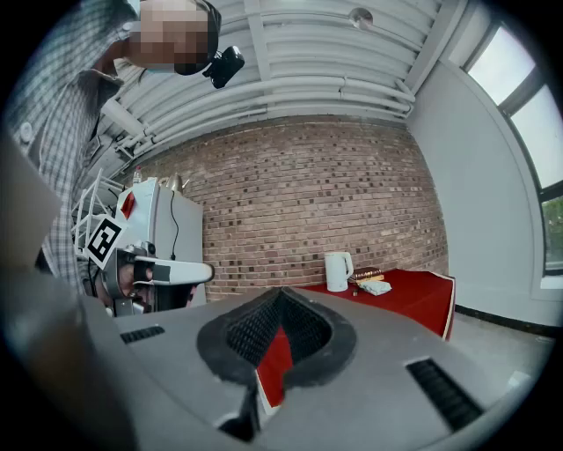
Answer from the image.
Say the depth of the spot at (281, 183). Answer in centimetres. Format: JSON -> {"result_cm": 117.3}
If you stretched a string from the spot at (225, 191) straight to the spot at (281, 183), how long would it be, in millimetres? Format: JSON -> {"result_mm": 545}
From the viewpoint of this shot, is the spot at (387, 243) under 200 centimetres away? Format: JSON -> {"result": true}
